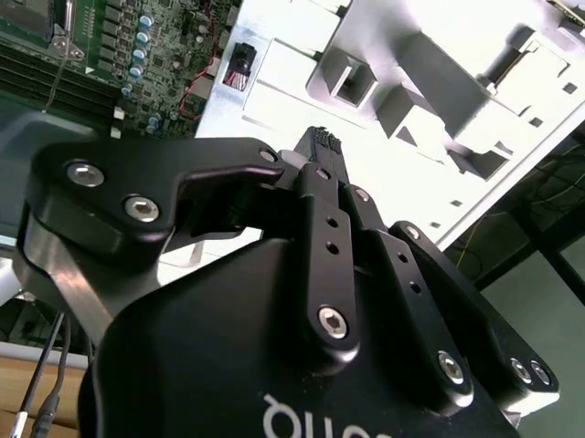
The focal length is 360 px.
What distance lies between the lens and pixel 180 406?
0.170 ft

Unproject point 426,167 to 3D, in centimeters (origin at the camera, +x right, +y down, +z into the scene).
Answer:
(15.2, -5.6, 40.5)

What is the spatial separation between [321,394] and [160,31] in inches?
11.60

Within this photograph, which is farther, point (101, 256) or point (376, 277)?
point (376, 277)

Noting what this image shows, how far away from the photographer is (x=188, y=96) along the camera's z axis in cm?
31.2

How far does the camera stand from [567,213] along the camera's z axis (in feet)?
5.190

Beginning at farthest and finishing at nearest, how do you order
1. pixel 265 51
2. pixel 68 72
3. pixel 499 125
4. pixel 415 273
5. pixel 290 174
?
1. pixel 68 72
2. pixel 499 125
3. pixel 265 51
4. pixel 290 174
5. pixel 415 273

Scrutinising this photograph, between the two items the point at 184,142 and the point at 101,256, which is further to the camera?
the point at 184,142

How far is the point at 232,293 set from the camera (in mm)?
74

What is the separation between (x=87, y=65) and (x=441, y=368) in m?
0.329

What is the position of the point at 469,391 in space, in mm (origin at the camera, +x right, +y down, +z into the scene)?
(36, 35, 72)

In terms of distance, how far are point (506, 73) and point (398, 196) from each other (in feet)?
0.545

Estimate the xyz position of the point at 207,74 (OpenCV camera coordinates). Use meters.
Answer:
(-0.063, -0.110, 0.277)

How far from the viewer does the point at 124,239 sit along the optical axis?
0.225 feet

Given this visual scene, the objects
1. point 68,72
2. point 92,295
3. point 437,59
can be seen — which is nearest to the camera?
point 92,295

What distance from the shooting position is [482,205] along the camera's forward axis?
1.474ft

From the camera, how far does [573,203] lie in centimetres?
155.5

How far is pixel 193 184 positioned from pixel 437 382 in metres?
0.072

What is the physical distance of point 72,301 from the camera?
0.243 ft

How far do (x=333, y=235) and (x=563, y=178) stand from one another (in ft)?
5.782

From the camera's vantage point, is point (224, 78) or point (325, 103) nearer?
point (224, 78)

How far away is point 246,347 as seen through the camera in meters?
0.065

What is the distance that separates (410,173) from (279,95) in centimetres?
17.5
